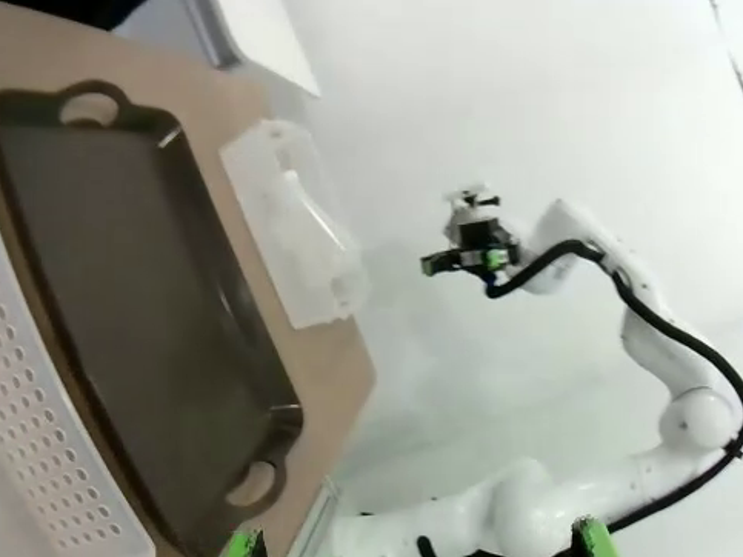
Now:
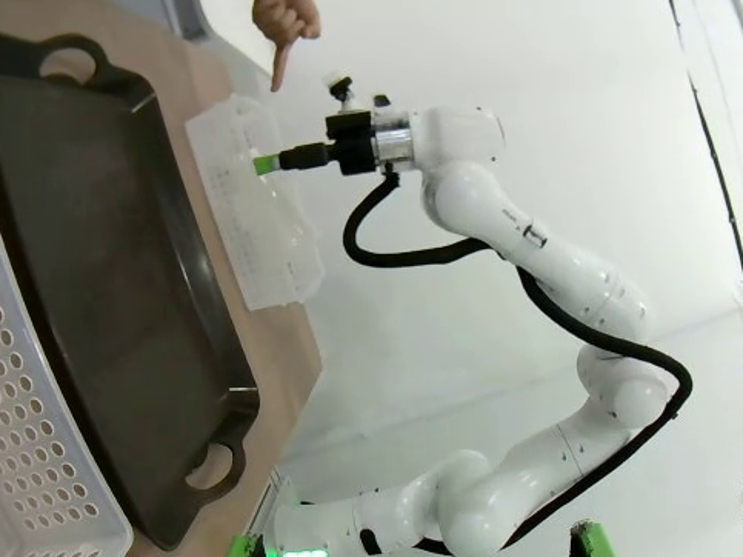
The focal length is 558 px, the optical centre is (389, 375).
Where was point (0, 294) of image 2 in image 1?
[21, 335]
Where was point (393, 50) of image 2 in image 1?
[428, 57]
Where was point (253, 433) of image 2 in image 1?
[296, 449]
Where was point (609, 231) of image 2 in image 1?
[662, 224]
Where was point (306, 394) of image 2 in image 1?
[360, 407]
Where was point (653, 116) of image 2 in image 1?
[695, 102]
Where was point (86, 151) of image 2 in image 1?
[114, 189]
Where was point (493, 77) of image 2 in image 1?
[530, 77]
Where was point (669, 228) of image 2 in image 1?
[722, 217]
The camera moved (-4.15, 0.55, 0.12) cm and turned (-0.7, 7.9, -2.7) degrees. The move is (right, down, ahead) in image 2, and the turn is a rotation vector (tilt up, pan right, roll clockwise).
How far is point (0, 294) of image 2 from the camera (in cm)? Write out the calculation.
In image 1: (21, 335)
Lens distortion: too large to triangulate
Estimated depth ≈ 22.3 cm
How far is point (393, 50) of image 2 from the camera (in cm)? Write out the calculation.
In image 1: (428, 57)
Lens distortion: too large to triangulate
Estimated depth ≈ 113.4 cm
